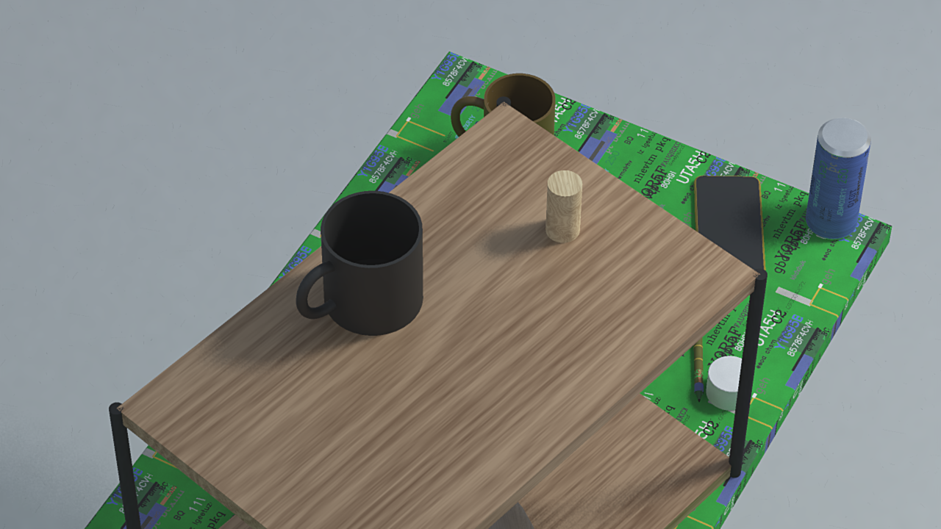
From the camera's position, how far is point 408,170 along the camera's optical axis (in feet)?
9.820

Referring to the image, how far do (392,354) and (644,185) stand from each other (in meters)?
0.602

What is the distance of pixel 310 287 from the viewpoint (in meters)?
2.415

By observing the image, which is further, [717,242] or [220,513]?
[717,242]

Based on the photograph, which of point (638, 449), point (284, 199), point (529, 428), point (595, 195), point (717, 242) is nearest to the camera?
point (529, 428)

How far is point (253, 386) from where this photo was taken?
2.433 meters

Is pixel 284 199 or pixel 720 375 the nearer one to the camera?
pixel 720 375

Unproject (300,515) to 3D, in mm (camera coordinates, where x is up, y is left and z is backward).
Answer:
(-206, 140, -2348)

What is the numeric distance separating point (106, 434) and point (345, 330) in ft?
4.678

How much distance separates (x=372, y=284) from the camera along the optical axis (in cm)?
241.7

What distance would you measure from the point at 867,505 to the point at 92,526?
138.8 cm

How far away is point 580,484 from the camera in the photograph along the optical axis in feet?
8.901

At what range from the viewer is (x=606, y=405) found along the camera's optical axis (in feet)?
7.950

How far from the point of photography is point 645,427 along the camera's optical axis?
2.757 metres

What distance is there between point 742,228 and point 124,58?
159.5cm

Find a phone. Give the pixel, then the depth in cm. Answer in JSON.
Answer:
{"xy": [731, 216], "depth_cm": 294.4}

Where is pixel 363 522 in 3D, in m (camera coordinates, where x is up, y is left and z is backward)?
(-0.211, 0.088, -2.344)

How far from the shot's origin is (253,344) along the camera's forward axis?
8.080 feet
